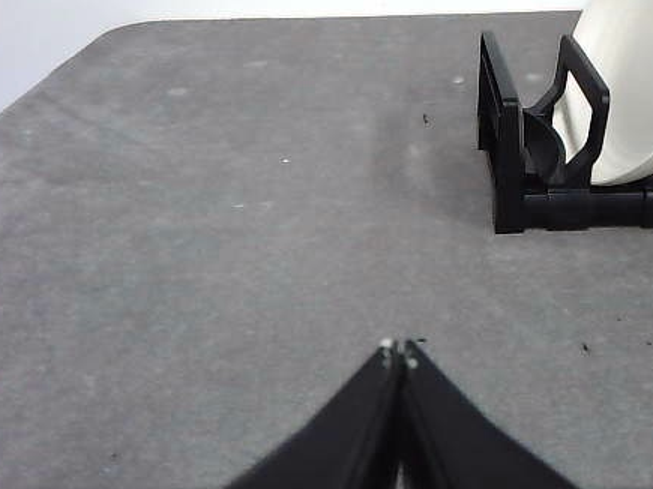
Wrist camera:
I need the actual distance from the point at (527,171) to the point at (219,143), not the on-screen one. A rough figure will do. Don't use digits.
Twenty-two centimetres

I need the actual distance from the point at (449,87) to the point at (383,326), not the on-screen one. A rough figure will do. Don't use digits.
Twenty-nine centimetres

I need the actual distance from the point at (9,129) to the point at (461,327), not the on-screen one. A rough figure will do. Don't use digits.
Thirty-nine centimetres

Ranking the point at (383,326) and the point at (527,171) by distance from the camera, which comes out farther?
The point at (527,171)

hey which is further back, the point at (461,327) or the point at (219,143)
The point at (219,143)

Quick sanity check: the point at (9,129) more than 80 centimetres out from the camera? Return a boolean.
False

